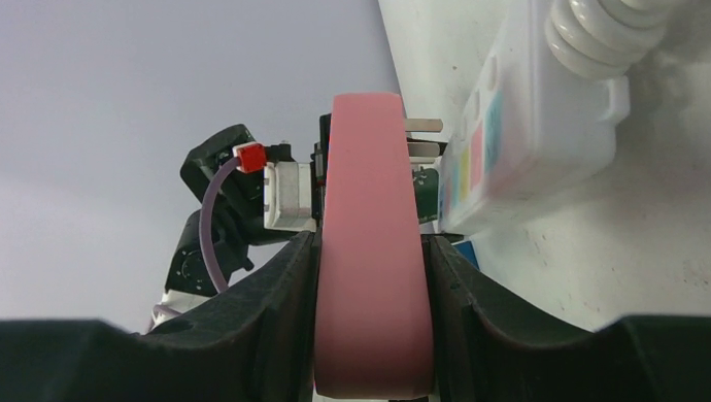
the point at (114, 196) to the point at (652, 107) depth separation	67.4 centimetres.
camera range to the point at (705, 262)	15.1 centimetres.
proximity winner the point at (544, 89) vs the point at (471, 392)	The point at (471, 392).
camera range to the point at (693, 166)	14.4 centimetres.
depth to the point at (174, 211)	84.1 centimetres.
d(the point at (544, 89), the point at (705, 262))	8.4 centimetres.
